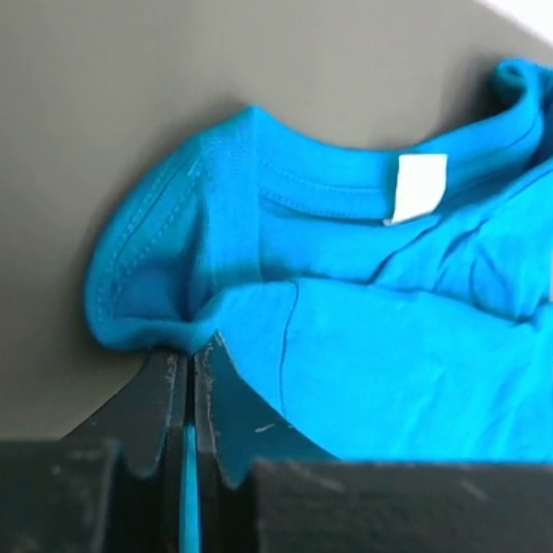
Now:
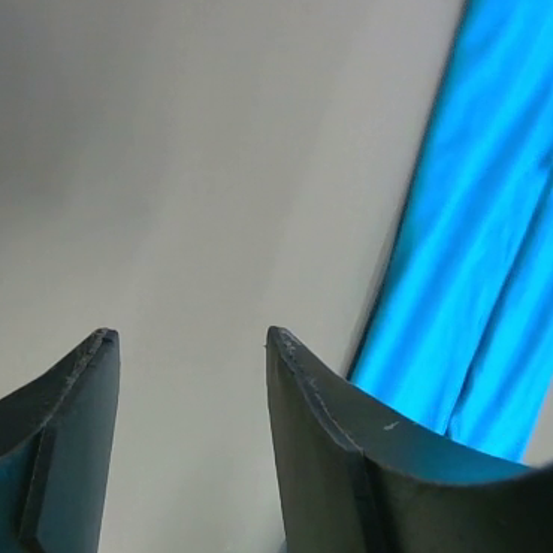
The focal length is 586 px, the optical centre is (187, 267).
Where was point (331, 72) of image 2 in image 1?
out of view
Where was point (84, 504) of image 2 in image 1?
on the gripper
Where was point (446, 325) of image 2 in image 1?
out of view
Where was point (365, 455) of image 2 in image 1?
on the gripper
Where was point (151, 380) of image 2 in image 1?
out of view
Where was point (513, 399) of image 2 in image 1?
out of view
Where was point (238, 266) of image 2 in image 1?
out of view
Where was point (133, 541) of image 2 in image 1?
out of view
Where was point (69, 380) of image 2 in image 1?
on the gripper
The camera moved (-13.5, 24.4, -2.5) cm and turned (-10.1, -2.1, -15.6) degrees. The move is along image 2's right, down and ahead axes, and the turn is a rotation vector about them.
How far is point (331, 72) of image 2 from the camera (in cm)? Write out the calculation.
Match in image 1: out of view, so can't triangulate
Depth by eye ≈ 21.3 cm
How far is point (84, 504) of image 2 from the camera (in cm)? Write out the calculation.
Match in image 1: it moves with the camera, so can't triangulate
Depth by eye ≈ 10.6 cm
